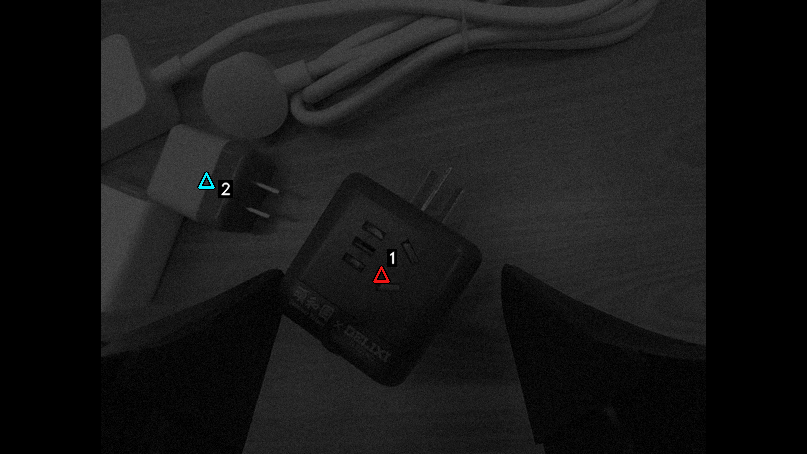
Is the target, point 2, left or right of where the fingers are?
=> left
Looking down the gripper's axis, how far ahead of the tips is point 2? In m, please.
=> 0.045 meters
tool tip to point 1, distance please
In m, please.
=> 0.028 meters
